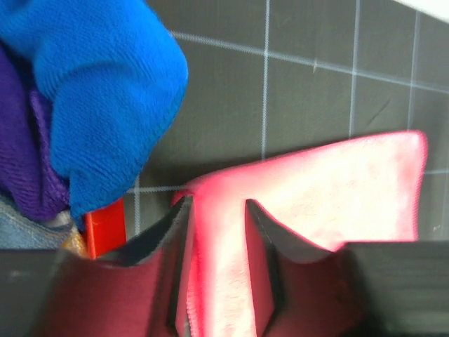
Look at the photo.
(1) Side offset from my fingertips to the bright blue towel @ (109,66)?
Solution: left: 3.7 centimeters
(2) How far in the gripper's pointing direction does the bright blue towel lie beyond the fingertips?
Solution: 0.9 centimeters
